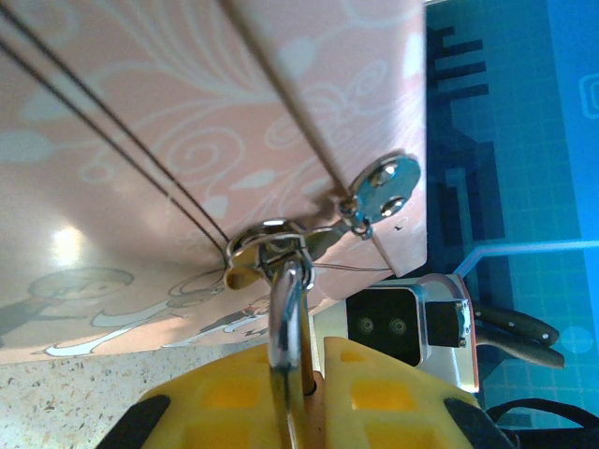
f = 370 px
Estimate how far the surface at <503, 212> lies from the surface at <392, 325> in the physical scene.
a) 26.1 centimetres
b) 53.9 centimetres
b
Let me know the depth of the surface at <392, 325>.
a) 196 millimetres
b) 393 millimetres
a
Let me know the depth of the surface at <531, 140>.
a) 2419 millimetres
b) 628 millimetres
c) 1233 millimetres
b
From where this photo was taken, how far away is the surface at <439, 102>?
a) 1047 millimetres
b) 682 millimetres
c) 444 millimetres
b
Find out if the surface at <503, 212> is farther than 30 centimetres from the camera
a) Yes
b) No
a
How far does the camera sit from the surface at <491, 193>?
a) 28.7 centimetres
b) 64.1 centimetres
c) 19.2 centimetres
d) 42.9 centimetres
b
